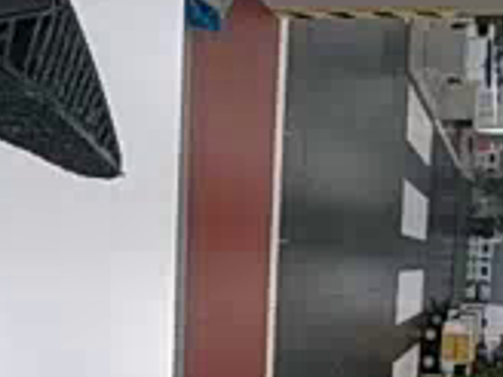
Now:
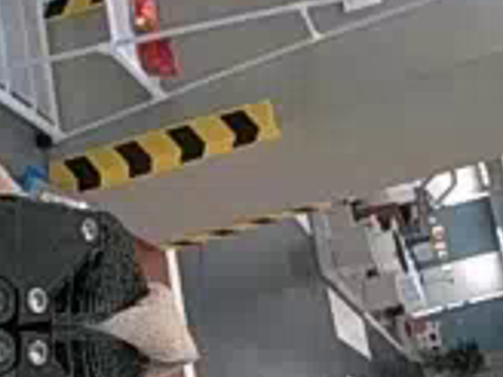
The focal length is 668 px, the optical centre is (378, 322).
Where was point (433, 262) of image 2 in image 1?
out of view
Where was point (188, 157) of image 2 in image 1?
out of view
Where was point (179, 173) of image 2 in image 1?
out of view
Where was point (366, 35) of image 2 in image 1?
out of view
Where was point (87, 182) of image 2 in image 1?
out of view
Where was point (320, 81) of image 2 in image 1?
out of view
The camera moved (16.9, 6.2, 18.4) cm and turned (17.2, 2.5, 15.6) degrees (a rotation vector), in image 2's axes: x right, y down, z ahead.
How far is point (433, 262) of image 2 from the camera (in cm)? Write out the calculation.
In image 1: out of view, so can't triangulate
Depth by eye ≈ 1243.1 cm
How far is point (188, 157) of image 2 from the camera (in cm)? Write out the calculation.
In image 1: out of view, so can't triangulate
Depth by eye ≈ 221.7 cm
